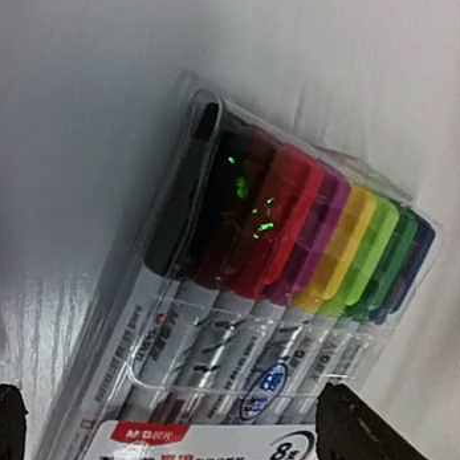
### Would the gripper have to move left or right to meet the marker pack near (280, 306)?
[A] right [B] left
A

### How far forward until the jaws are level with the marker pack near (280, 306)?
[A] 0.01 m [B] 0.02 m [C] 0.05 m [D] 0.03 m
D

